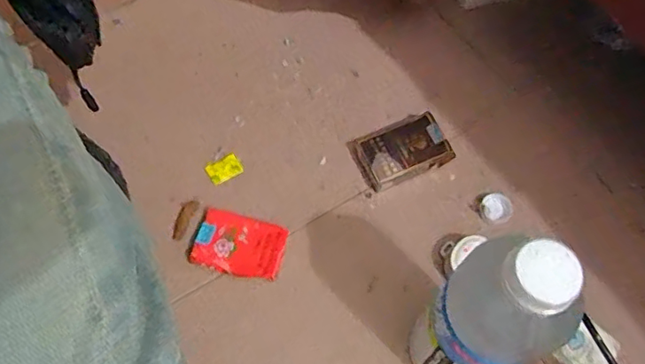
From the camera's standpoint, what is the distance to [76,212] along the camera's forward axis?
0.22m

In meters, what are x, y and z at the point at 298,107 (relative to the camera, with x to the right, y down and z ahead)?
(-0.028, -0.086, 0.640)

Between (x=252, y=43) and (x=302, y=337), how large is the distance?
357mm

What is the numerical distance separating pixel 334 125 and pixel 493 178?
0.604ft

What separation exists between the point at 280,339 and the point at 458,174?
0.25 m

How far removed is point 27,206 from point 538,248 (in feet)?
0.82

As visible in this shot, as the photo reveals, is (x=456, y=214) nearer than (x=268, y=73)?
Yes

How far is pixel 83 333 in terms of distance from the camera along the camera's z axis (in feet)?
0.65

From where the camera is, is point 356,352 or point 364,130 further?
point 364,130

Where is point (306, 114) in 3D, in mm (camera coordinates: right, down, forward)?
(-18, -77, 635)

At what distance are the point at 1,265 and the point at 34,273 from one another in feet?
0.04

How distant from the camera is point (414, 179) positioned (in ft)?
1.93

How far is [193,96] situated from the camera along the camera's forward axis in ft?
2.12

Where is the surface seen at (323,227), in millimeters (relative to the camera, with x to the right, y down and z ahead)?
(1, 47, 568)

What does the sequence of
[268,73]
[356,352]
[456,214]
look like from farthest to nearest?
[268,73] → [456,214] → [356,352]

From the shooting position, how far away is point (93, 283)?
0.684ft

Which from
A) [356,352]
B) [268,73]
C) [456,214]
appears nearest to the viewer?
[356,352]

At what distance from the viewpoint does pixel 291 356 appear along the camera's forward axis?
0.52 m

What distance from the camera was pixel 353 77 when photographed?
2.161 feet

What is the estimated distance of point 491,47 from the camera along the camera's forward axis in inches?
26.04

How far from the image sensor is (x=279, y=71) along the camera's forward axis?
2.168 feet

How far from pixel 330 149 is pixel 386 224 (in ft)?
0.35

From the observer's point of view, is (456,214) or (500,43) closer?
(456,214)
